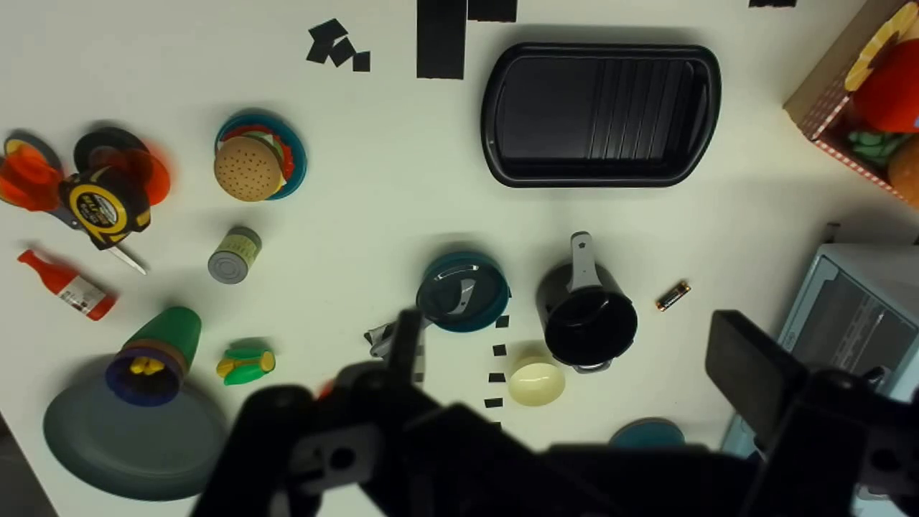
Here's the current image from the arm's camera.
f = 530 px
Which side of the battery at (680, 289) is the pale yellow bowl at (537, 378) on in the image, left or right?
left
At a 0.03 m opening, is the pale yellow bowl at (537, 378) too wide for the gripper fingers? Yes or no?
yes
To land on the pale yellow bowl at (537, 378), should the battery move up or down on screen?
down
